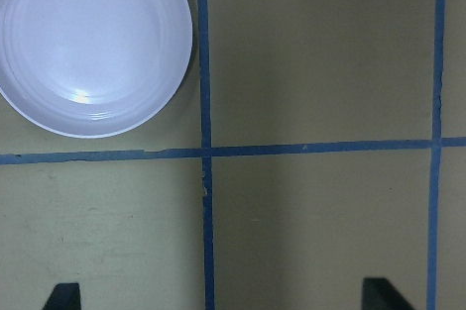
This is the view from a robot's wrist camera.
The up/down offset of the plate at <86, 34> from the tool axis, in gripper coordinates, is 4.5in up.
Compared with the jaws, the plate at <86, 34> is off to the left.
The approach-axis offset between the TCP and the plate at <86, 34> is 12.1in.
